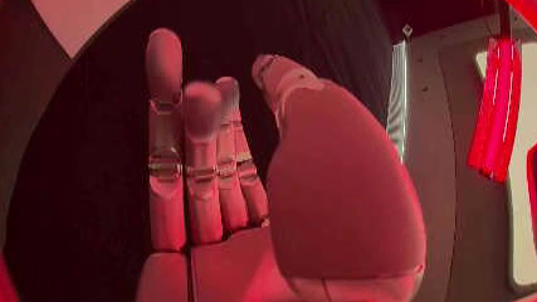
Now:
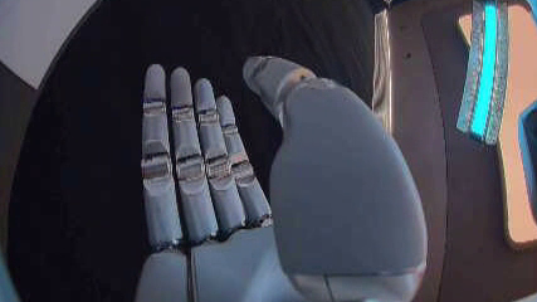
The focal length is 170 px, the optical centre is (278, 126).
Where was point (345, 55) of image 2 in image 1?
[362, 83]
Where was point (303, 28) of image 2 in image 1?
[324, 52]
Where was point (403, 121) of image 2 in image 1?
[415, 154]
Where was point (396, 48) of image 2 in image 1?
[413, 81]
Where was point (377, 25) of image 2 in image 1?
[396, 56]
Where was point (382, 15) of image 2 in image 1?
[401, 47]
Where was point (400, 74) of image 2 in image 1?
[415, 107]
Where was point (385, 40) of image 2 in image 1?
[402, 72]
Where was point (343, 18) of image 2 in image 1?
[363, 46]
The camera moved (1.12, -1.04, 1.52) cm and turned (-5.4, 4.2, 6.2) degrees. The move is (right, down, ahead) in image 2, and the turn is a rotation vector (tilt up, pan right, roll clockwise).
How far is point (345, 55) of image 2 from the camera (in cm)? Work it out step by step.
Match in image 1: (362, 83)
Lens distortion: too large to triangulate
Depth by eye: about 131.8 cm
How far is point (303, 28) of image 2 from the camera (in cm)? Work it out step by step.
Match in image 1: (324, 52)
Lens distortion: too large to triangulate
Depth by eye: about 88.7 cm
